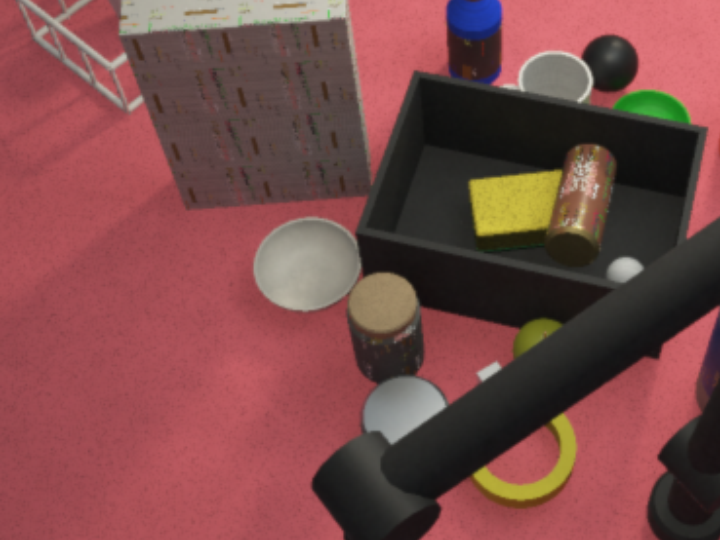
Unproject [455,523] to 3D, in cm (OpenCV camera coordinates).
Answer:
(8.8, 23.1, 114.5)

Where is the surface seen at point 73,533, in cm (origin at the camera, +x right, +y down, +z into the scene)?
(-25.9, 23.9, 117.7)

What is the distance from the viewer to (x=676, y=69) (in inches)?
54.38

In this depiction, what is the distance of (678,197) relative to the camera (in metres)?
1.293

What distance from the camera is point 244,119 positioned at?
3.970 ft

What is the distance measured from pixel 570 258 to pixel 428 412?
199 mm

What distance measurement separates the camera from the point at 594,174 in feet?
3.968

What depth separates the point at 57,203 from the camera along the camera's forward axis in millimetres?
1363

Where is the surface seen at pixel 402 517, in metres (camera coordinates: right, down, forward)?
(0.025, 0.143, 0.730)

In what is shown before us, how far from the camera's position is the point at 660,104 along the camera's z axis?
4.422ft

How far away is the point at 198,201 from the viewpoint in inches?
52.36

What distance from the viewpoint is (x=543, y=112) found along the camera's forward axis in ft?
4.072

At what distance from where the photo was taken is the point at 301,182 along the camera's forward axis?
1.305 metres
